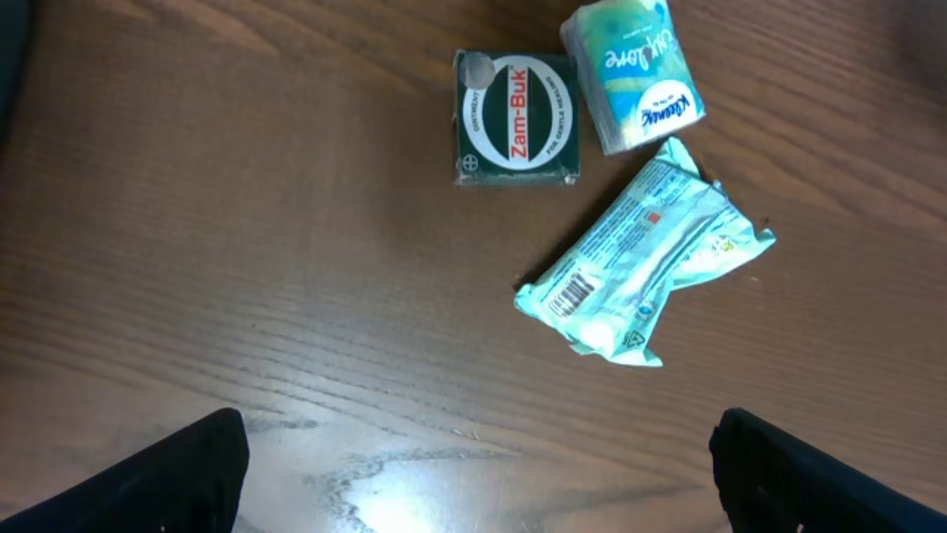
Suppose the picture is rotated 180 degrees. Which side of the gripper would the green packet at (672, 236) then be on, left or right?
Left
If the image is split into two equal columns numbered 0 and 1 from the right, which holds the green packet at (672, 236), column 0 or column 1?
Column 0
